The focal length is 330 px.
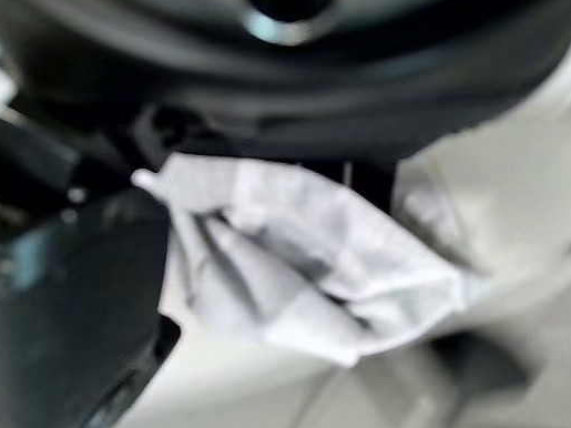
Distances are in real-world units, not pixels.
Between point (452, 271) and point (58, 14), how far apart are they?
0.395 feet

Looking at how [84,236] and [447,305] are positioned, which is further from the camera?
[447,305]

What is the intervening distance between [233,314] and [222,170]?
4.7cm

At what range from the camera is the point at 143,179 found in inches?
3.33

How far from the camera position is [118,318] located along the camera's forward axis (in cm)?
7.7

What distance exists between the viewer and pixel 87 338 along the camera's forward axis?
7.0 cm

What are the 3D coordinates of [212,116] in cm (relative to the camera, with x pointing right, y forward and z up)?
(-1.3, 6.3, 1.7)

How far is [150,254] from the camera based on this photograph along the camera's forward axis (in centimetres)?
8.1

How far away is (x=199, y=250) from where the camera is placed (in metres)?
0.111

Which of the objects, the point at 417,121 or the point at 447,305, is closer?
the point at 417,121

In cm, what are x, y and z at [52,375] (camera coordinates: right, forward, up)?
(-4.3, 6.4, -3.0)

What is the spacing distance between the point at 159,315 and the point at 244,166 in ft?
0.169

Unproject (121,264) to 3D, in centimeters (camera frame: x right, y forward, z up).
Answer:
(-3.5, 7.4, -1.1)

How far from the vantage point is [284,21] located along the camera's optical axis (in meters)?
0.050

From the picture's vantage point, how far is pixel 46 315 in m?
0.060

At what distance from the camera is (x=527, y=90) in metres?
0.061

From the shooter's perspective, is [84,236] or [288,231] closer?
[84,236]

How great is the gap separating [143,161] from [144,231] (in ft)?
0.053

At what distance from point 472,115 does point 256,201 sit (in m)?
0.070

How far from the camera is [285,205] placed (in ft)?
0.371
